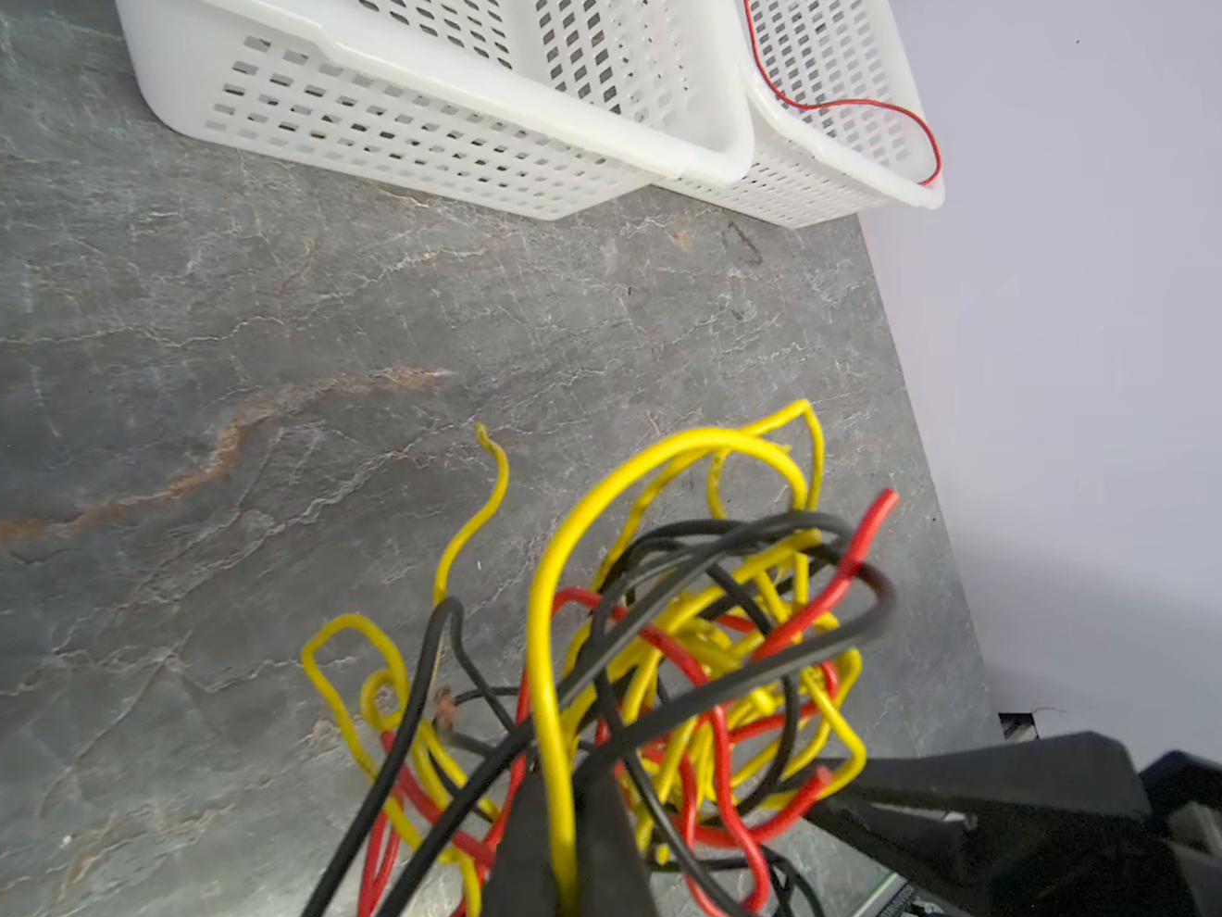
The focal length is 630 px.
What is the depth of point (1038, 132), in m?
0.57
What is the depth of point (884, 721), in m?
0.43
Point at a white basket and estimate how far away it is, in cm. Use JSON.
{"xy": [444, 56], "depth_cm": 17.8}
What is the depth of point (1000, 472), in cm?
59.8
